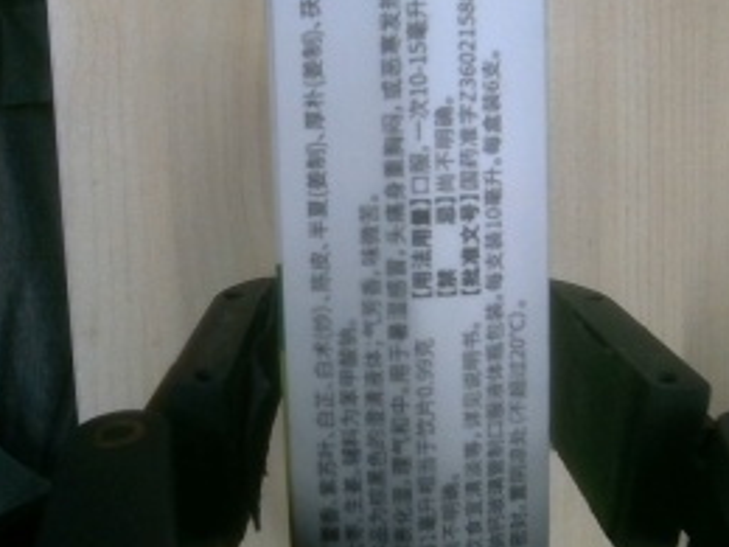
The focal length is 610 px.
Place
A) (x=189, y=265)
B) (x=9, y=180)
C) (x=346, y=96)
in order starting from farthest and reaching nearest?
(x=9, y=180) → (x=189, y=265) → (x=346, y=96)

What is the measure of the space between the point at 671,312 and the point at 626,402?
102 mm

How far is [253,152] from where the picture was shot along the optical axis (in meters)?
0.150

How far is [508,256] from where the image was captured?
0.076m

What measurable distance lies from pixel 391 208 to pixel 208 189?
88 mm

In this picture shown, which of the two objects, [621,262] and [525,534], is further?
[621,262]

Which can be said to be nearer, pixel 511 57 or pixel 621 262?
pixel 511 57

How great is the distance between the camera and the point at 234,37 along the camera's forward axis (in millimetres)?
146

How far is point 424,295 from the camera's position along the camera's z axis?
75 mm

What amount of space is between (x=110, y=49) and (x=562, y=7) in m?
0.110

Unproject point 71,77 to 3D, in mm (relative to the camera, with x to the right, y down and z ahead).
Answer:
(-70, -47, 144)

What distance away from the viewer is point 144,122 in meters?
0.147

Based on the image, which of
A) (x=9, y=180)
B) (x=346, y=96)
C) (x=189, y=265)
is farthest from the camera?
(x=9, y=180)

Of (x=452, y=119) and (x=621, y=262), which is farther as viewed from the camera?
(x=621, y=262)

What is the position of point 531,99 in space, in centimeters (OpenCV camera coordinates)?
(2.0, -2.1, 7.5)

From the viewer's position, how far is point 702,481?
6.9 centimetres

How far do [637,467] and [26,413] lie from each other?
22.1 centimetres

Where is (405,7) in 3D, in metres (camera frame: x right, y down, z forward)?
(0.005, -0.031, 0.072)

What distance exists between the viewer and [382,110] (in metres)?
0.073

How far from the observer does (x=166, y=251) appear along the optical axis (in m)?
0.151

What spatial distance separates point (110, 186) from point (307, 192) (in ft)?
0.308

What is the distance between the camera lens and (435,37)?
0.073m
